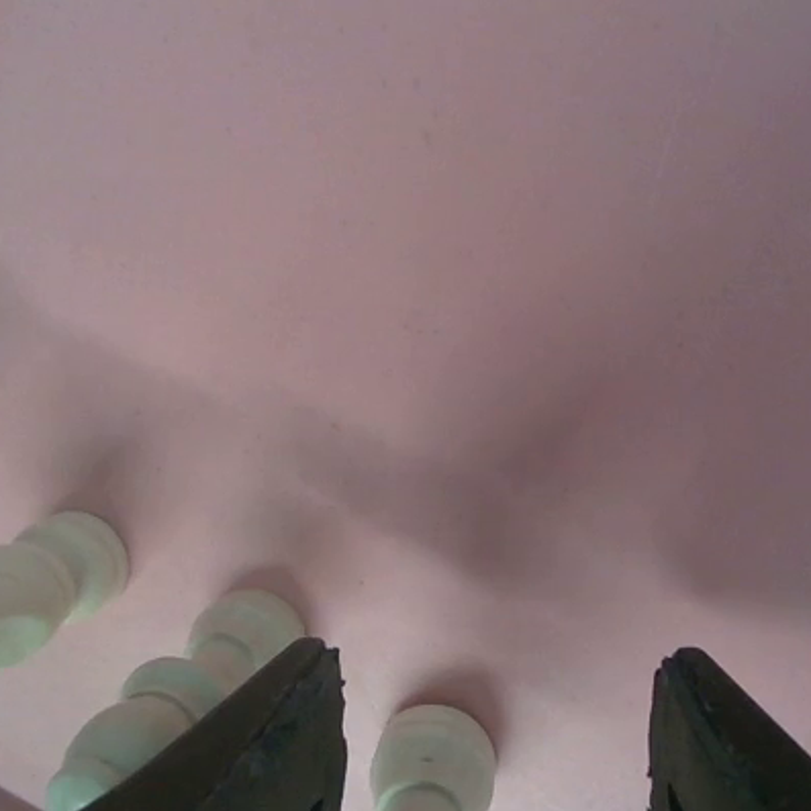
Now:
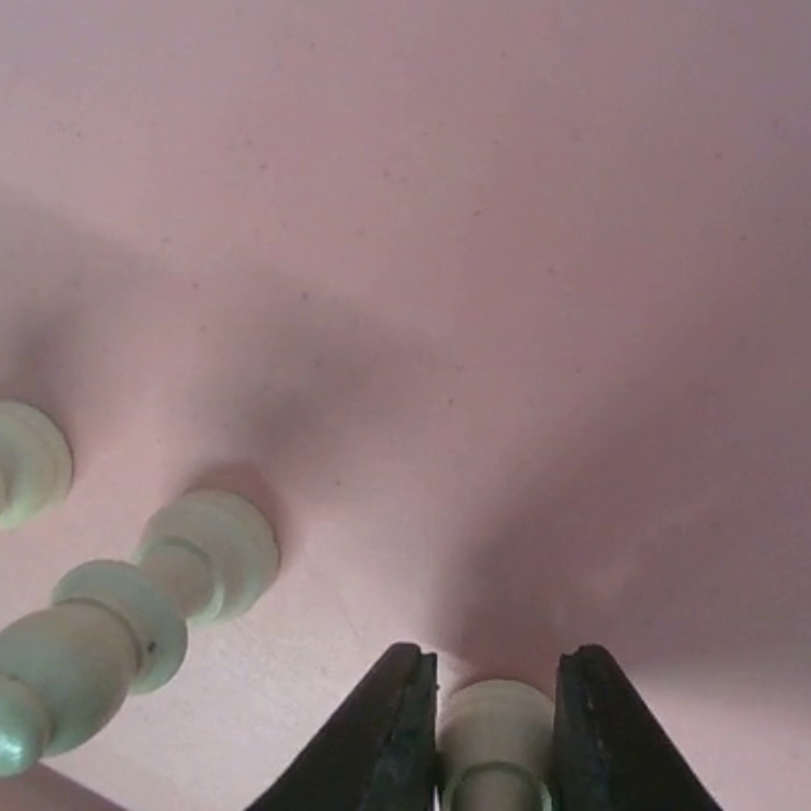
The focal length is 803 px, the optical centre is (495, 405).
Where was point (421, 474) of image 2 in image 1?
[434, 576]
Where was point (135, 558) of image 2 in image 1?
[189, 652]
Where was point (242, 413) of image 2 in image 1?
[279, 523]
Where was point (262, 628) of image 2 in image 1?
hidden
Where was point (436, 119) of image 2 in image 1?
[446, 282]
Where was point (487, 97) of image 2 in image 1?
[488, 265]
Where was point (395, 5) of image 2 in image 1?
[412, 191]
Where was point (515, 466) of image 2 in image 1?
[514, 570]
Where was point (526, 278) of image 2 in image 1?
[522, 412]
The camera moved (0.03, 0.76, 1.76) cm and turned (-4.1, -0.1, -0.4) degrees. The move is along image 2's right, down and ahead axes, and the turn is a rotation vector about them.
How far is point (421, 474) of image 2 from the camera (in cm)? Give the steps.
Match in image 1: (434, 576)
Lens distortion: small
Without the rotation = (434, 576) rotated by (4.1, 0.1, 0.4) degrees = (435, 516)
Parallax in y = 516 - 474 = 42 px
Pixels from centre = 516 - 405 = 111 px
Depth = (focal length * move down - pixels from centre * move ahead) / parallax = (803 * 0.76 - 111 * 1.76) / 42 = (610.28 - 195.36) / 42 = 414.92 / 42 = 9.9 cm
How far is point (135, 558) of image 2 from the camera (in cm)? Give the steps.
Match in image 1: (189, 652)
Lens distortion: small
Without the rotation = (189, 652) rotated by (4.1, 0.1, 0.4) degrees = (195, 588)
Parallax in x = 195 - 135 = 60 px
Pixels from centre = 195 - 495 = -300 px
Depth = (focal length * move right - pixels from centre * move ahead) / parallax = (803 * 0.03 - (-300) * 1.76) / 60 = (24.09 - (-528)) / 60 = 552.09 / 60 = 9.2 cm
